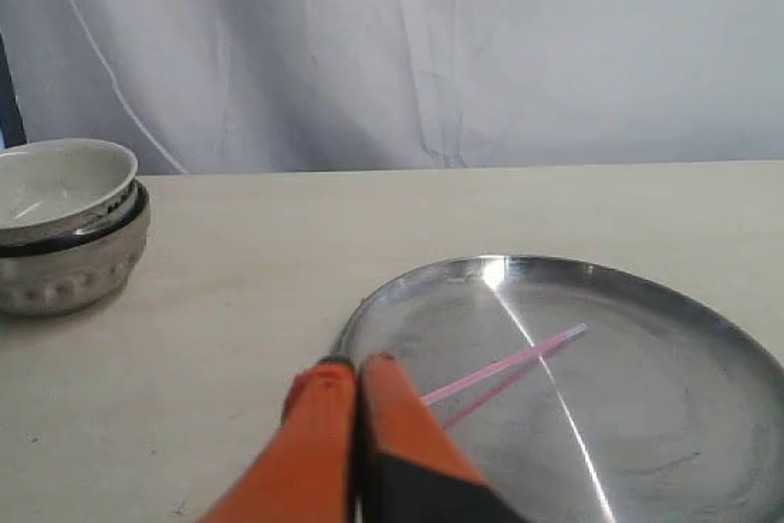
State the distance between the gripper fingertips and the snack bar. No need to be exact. can't see any snack bar
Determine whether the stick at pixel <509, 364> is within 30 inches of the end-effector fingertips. yes
